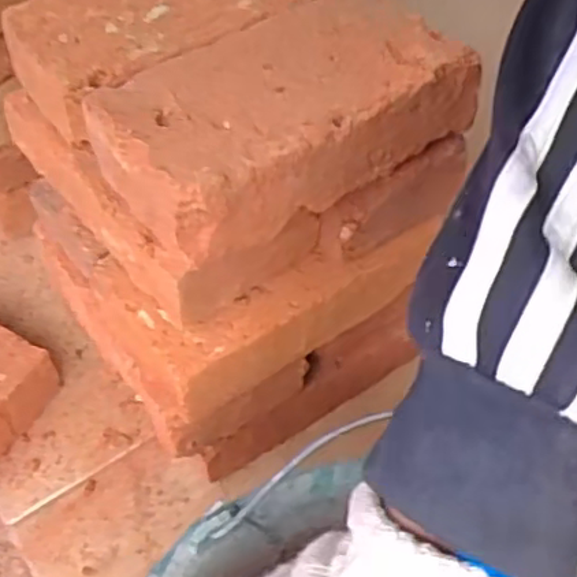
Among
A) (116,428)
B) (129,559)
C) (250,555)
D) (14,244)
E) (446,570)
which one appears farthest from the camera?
(14,244)

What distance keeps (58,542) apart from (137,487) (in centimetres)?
5.9

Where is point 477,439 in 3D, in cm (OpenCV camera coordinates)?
(5.2, 4.2, 21.7)

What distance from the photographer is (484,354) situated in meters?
0.209

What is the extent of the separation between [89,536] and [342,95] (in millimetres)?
323

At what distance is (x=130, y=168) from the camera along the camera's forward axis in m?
0.375

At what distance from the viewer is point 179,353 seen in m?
0.417

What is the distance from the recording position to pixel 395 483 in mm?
228

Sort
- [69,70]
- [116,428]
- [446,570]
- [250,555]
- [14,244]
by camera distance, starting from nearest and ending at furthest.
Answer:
[446,570] < [250,555] < [69,70] < [116,428] < [14,244]

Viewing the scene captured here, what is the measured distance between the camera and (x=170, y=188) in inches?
13.77

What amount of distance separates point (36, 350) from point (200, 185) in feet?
0.793

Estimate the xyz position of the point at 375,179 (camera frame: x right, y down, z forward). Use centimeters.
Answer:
(4.7, -5.9, 42.0)

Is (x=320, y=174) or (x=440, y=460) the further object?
(x=320, y=174)

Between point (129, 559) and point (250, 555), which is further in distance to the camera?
point (129, 559)

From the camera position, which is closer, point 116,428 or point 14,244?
point 116,428

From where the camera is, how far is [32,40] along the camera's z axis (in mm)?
420

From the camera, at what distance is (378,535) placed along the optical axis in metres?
0.222

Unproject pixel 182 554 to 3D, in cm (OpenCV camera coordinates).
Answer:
(-4.6, 11.6, 34.7)

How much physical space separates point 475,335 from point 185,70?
0.250 meters

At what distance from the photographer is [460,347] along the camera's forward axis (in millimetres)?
213

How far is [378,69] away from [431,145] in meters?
0.058

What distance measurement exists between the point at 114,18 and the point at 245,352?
0.198m

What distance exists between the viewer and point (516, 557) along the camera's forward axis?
8.21 inches
